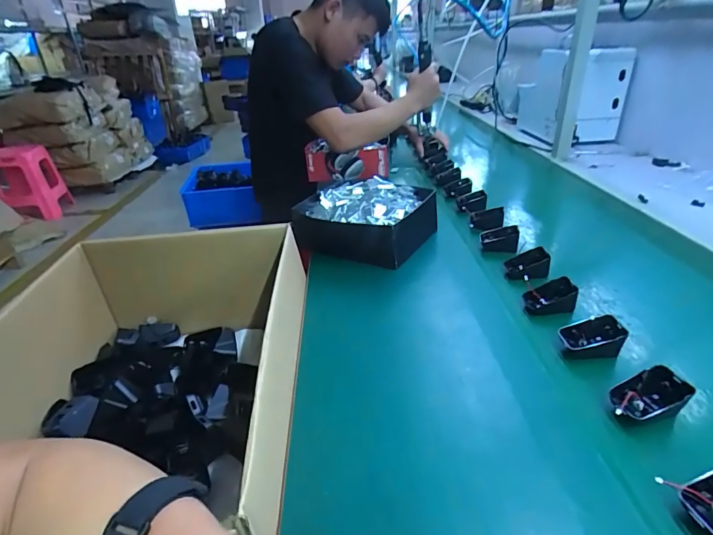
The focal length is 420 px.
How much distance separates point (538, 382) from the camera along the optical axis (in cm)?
48.0

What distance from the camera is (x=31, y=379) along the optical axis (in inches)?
40.50

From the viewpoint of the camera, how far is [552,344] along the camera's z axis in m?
0.54

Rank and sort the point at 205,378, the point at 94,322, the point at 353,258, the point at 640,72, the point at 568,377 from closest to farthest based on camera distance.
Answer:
1. the point at 568,377
2. the point at 205,378
3. the point at 353,258
4. the point at 94,322
5. the point at 640,72

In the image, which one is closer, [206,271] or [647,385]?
[647,385]

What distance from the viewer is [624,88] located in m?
1.32

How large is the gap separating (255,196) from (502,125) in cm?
110.3

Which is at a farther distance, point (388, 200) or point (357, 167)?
point (357, 167)

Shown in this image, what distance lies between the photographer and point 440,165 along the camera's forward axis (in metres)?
1.21

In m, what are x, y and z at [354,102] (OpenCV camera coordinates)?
(-0.009, -0.606, 1.523)

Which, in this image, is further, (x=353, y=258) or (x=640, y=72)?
(x=640, y=72)

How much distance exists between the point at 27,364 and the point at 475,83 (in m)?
2.12

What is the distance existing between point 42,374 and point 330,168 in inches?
35.97

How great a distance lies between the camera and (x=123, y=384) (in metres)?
0.60

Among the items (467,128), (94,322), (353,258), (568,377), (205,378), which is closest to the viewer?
(568,377)

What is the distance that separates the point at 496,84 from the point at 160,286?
1.66m

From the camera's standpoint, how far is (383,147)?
118.5 centimetres

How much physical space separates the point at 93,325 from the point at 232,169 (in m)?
1.34

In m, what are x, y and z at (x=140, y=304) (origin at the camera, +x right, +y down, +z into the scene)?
(-0.412, 0.071, 0.792)

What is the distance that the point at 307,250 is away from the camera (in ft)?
2.64

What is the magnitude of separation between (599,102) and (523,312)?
3.693 feet

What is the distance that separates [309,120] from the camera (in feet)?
3.68

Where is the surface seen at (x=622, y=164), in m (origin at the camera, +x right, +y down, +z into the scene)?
(0.771, -0.297, 1.202)
